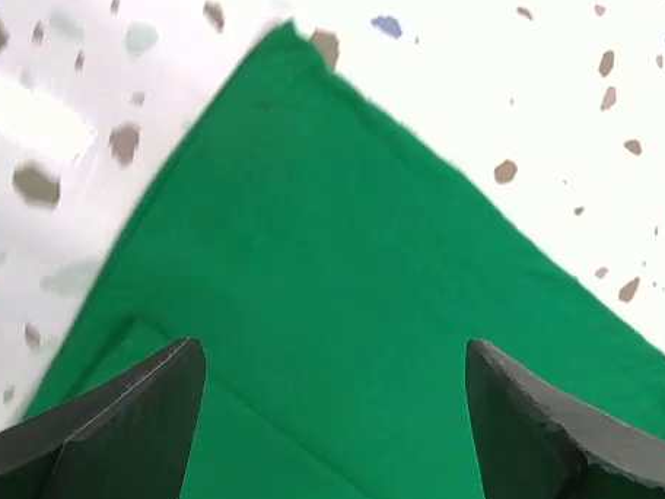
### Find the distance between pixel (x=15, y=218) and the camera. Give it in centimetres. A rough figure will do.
24

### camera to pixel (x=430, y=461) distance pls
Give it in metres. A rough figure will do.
0.33

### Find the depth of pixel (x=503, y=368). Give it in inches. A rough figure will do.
5

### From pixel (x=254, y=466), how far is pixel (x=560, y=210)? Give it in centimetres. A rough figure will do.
24

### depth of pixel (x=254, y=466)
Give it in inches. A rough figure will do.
11

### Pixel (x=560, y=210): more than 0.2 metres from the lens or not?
Yes.

